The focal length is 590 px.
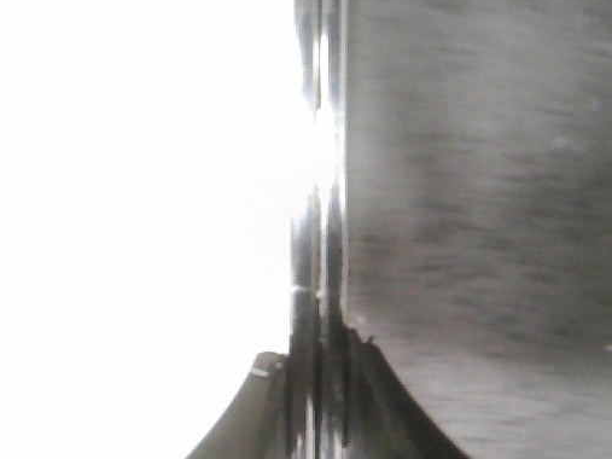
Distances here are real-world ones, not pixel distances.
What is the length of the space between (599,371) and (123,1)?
0.155 meters

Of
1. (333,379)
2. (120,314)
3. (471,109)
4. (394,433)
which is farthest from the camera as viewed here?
(120,314)

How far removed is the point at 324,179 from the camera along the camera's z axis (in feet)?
0.497

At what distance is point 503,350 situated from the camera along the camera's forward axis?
0.162m

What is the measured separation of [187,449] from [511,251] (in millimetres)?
110

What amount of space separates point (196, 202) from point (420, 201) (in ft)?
0.194

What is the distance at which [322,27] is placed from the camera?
144 millimetres

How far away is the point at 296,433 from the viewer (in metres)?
0.134

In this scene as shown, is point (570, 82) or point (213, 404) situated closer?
point (570, 82)

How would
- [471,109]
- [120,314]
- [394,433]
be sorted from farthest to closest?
[120,314], [471,109], [394,433]

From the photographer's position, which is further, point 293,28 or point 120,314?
point 120,314

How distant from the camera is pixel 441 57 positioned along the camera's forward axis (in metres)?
0.146

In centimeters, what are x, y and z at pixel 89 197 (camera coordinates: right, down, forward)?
(-5.9, -0.9, 16.4)

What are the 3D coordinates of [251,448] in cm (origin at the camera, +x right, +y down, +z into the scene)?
(-0.7, 2.9, 7.9)

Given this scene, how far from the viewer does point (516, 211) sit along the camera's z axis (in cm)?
15.2

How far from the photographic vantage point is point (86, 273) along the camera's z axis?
0.559 feet

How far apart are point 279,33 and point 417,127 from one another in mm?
41

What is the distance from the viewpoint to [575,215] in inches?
5.93

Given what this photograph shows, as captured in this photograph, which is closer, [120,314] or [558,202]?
[558,202]

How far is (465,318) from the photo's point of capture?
16.1cm

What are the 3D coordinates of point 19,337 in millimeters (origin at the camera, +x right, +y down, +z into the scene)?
(-86, 32, 180)

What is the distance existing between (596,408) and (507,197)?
0.064 metres
